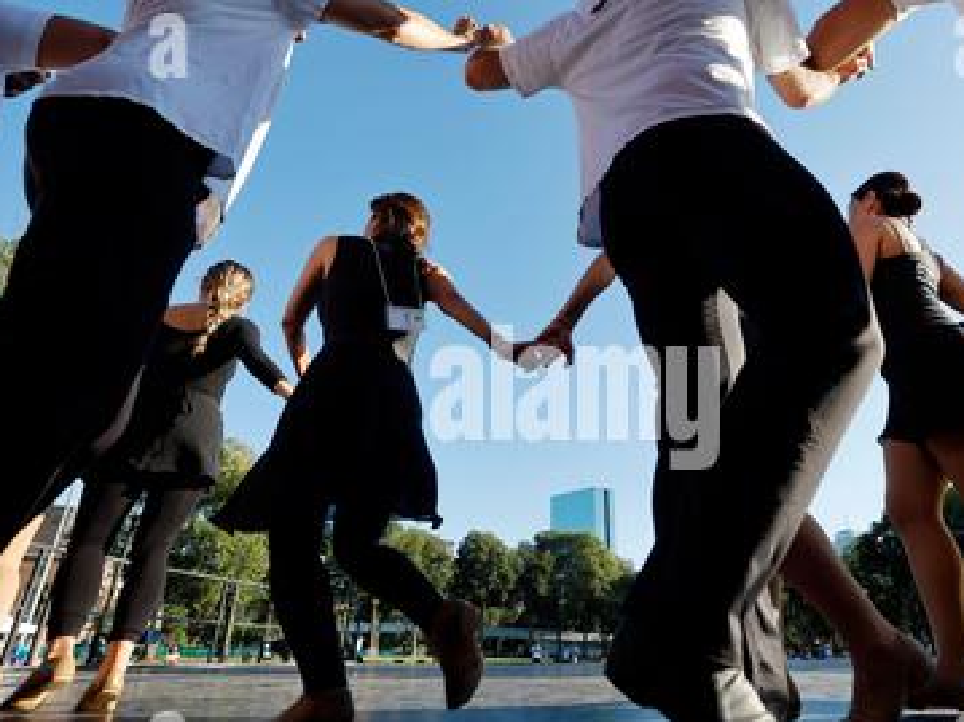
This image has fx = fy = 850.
[request] How wide is the black dress at column 350, row 403 from the gripper's point of view? (in meters) Answer in JSON.
[reply] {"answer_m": 0.37}
[request] Is the black trousers at column 774, row 398's width bigger than 0.62 m? Answer in JSON.
[reply] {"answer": false}
[request] Can you estimate how far the black dress at column 350, row 403 is from the black trousers at column 774, row 398? (in meters) Answer in JSON.
[reply] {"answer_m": 1.34}
